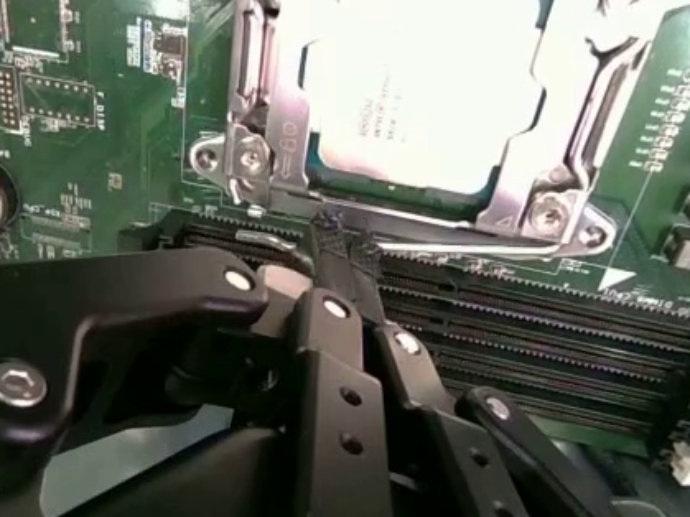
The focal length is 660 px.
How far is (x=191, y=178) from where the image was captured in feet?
0.55

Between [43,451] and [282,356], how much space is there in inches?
1.97

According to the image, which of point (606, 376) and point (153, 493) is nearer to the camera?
point (153, 493)

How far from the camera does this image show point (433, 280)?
168 millimetres

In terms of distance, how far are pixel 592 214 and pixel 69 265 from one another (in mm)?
117

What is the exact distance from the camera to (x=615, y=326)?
0.17m

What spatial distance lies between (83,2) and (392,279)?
0.325 feet

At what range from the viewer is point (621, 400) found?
0.18m

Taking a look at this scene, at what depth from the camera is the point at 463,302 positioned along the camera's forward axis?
171 mm

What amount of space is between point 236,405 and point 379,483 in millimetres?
39

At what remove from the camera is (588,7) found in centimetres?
13.3

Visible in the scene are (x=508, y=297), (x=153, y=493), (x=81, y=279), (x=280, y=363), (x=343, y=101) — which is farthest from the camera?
(x=508, y=297)

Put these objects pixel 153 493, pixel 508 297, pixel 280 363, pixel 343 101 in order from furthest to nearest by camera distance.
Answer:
pixel 508 297 → pixel 343 101 → pixel 280 363 → pixel 153 493

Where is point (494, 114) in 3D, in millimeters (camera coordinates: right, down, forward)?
(31, -30, 143)

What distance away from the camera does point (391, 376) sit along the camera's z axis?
11.1cm

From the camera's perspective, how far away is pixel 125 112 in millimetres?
160

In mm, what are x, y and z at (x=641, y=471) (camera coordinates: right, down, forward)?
(82, 59, 185)

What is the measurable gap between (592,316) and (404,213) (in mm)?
55

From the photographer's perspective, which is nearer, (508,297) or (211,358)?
(211,358)

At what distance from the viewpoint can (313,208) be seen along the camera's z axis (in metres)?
0.16

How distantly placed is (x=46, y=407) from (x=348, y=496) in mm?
34

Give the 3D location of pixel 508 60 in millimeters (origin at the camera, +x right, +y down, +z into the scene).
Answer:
(32, -39, 137)

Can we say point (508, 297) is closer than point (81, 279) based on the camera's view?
No
